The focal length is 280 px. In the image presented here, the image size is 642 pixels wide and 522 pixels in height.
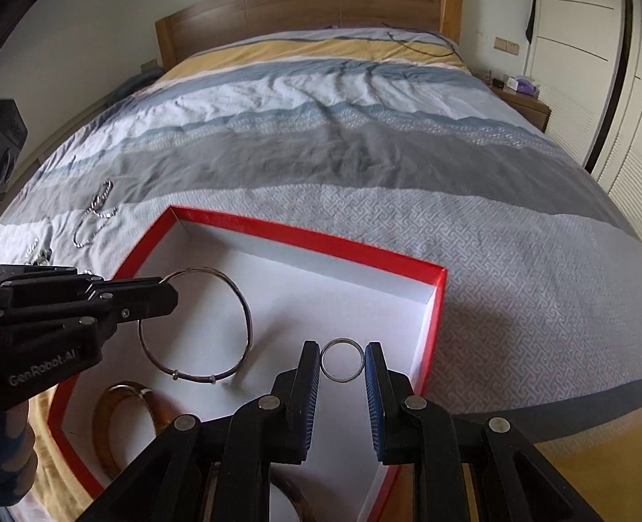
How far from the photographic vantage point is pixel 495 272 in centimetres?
16.5

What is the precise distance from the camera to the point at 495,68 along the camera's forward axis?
3.672ft

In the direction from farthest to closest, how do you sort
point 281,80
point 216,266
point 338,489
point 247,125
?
1. point 281,80
2. point 247,125
3. point 216,266
4. point 338,489

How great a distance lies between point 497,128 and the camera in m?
0.344

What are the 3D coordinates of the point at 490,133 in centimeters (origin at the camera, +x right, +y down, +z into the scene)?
(25.1, -20.1, 33.0)

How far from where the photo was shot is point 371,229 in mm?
203

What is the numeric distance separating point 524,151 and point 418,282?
1.046ft

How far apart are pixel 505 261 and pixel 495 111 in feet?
1.503

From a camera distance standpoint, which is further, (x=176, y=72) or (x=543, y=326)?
(x=176, y=72)

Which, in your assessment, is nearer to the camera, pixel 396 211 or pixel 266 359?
pixel 266 359

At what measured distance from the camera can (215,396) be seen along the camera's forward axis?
0.140 meters

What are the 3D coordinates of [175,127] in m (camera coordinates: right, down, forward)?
(-0.295, -0.271, 0.454)

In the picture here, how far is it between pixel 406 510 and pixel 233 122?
516 mm

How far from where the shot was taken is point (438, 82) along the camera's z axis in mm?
600

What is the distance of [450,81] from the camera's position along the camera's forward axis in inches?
24.59

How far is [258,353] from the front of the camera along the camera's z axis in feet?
0.508

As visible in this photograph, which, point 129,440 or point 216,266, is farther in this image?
point 216,266

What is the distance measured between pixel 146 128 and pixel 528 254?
742 millimetres

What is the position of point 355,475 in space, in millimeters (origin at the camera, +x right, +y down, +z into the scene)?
(15, 106, 106)

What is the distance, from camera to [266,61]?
0.917 metres

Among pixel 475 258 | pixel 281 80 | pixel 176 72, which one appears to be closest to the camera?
pixel 475 258

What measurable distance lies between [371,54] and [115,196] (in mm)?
1069
